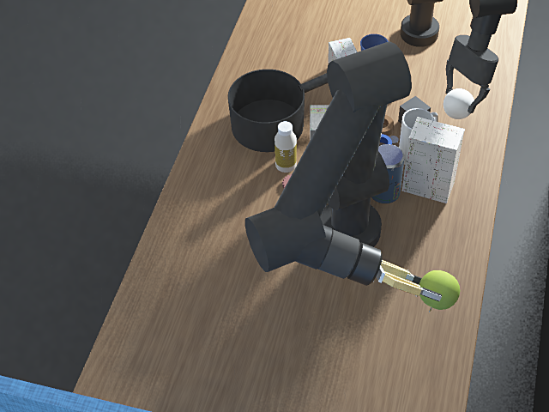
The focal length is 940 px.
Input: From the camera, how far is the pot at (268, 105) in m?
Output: About 2.17 meters.
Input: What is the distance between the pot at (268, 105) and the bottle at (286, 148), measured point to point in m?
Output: About 0.22 meters.
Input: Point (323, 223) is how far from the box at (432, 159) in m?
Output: About 0.26 meters.
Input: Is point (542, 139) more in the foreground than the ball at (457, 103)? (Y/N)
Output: N.
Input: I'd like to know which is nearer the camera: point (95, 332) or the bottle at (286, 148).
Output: The bottle at (286, 148).
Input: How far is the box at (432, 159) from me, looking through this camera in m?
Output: About 1.89 meters.
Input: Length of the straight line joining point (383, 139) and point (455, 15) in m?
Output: About 0.48 meters.
